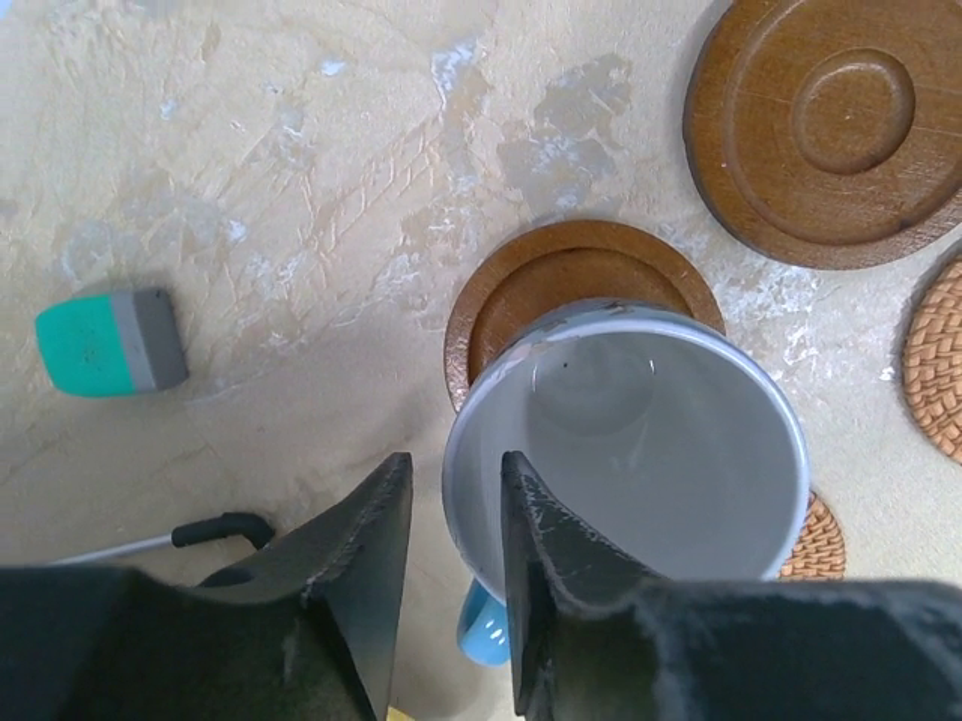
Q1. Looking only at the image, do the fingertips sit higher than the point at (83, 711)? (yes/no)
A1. yes

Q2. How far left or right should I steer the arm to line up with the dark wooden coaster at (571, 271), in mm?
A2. right 41 mm

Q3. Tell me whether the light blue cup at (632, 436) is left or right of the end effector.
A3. right

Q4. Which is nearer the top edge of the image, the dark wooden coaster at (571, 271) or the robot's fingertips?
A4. the dark wooden coaster at (571, 271)

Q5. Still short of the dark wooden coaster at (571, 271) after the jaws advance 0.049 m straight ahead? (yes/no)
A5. yes

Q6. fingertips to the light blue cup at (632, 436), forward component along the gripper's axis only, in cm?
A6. approximately 4.6 cm

